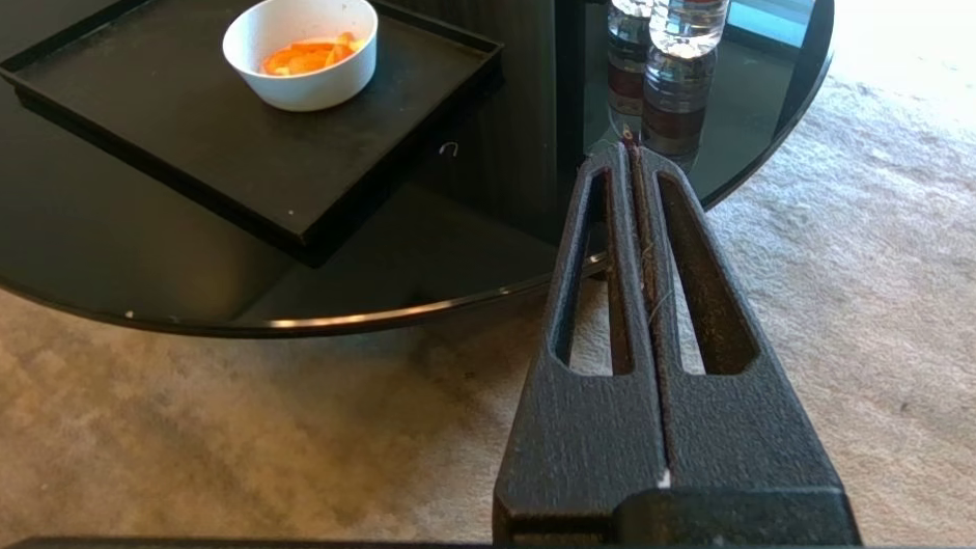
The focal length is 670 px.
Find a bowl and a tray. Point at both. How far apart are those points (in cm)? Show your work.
Bowl: at (313, 14), depth: about 57.8 cm
Tray: at (130, 78), depth: about 56.2 cm
Offset across the image: about 16.3 cm
Depth offset = 57.8 - 56.2 = 1.6 cm
Total distance = sqrt(offset across the image^2 + depth offset^2) = sqrt(16.3^2 + 1.6^2) = 16.4 cm
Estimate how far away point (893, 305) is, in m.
0.933
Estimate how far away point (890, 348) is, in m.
0.888
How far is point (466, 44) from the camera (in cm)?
58.7
